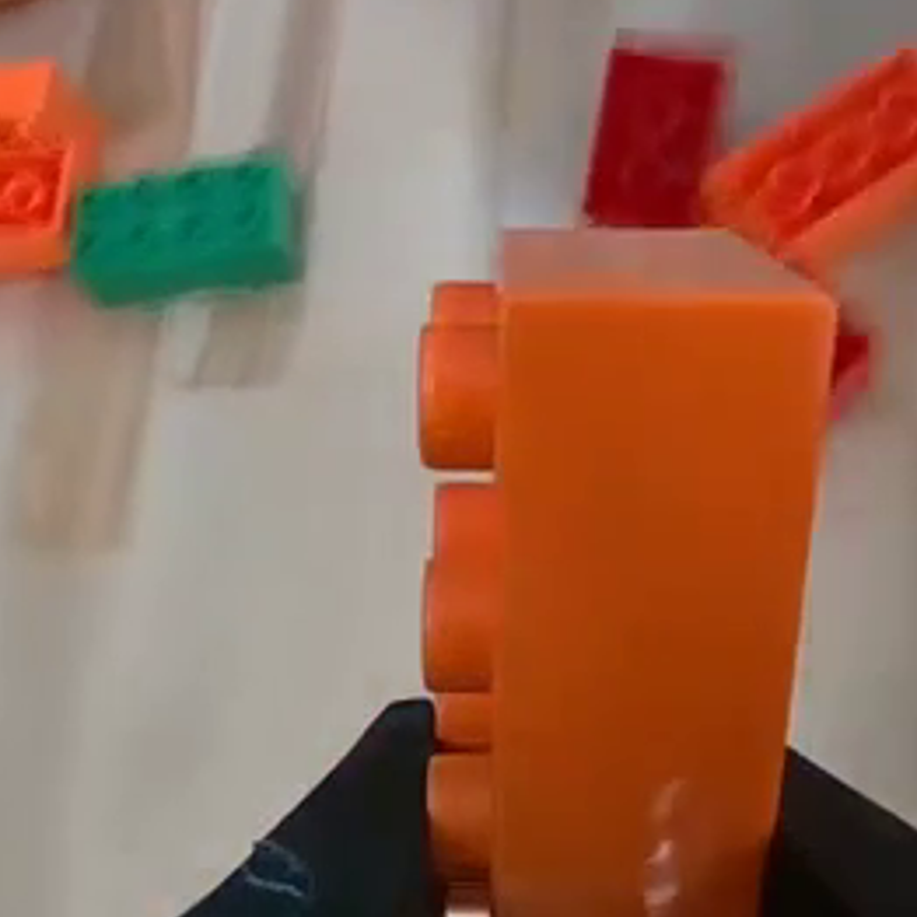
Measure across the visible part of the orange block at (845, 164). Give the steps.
Real span ≈ 3.7 cm
Edge pixels: (808, 107), (888, 230)
Span in pixels = √((888 − 808)² + (230 − 107)²) = 147 px
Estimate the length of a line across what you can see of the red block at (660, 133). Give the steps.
Real span ≈ 3.2 cm
Edge pixels: (600, 122), (720, 145)
Span in pixels = √((720 − 600)² + (145 − 122)²) = 122 px
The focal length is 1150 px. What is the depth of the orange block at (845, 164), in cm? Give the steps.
Depth = focal length × real span ÷ span in pixels = 1150 × 3.7 ÷ 147 = 28.9 cm
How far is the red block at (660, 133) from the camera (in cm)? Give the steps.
Depth = focal length × real span ÷ span in pixels = 1150 × 3.2 ÷ 122 = 30.2 cm
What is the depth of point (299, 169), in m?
0.347
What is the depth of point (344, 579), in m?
0.301
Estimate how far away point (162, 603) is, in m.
0.310
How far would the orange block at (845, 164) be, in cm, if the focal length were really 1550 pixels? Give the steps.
Depth = focal length × real span ÷ span in pixels = 1550 × 3.7 ÷ 147 = 39.0 cm
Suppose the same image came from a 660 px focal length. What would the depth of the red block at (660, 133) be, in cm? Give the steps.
Depth = focal length × real span ÷ span in pixels = 660 × 3.2 ÷ 122 = 17.3 cm
